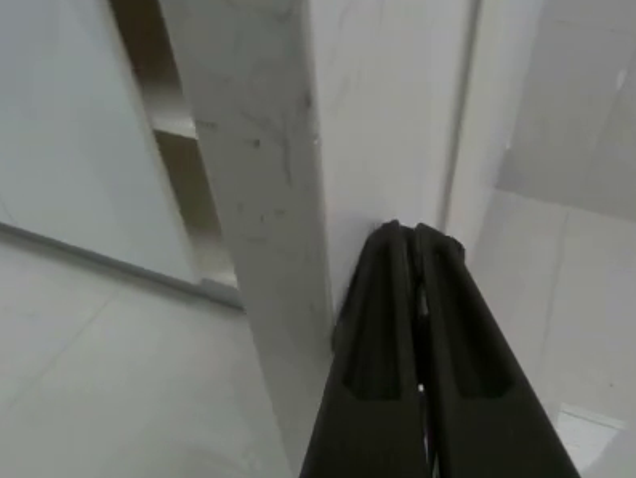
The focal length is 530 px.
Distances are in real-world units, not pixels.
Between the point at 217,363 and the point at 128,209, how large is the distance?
0.940ft

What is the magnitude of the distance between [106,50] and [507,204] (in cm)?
79.2

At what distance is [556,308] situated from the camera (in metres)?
0.871

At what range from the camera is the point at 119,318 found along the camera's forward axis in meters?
0.961

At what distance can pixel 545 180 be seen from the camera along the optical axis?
1.103m

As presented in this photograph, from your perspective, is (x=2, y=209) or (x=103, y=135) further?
(x=2, y=209)

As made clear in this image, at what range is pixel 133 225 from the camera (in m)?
0.907

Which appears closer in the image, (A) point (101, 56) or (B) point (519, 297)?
(A) point (101, 56)

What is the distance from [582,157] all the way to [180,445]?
91.5cm

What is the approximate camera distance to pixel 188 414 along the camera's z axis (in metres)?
0.814

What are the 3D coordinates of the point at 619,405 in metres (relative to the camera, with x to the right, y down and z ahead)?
(0.453, 0.251, 0.734)

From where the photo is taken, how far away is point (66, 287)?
3.373 feet

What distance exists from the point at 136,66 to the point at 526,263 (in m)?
0.723

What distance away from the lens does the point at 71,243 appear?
1079mm

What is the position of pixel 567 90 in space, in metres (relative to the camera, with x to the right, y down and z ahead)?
(0.473, -0.282, 0.952)

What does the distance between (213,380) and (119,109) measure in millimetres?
429

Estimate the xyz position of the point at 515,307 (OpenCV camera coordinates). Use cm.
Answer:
(34.4, 12.0, 88.1)

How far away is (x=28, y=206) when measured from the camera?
1.035 m

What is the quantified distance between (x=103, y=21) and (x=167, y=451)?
1.891ft

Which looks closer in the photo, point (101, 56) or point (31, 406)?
point (101, 56)

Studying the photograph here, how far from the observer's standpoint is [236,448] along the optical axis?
76.8 centimetres
